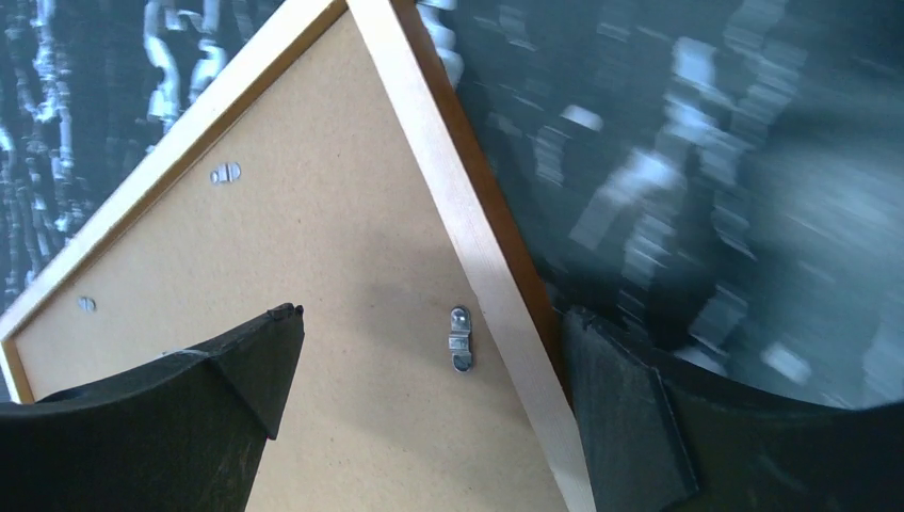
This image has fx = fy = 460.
<question>In which lateral direction, left or right, does the small metal clip near (459, 335) sit relative to the gripper? Tell me briefly.</question>
<answer>Hmm, right.</answer>
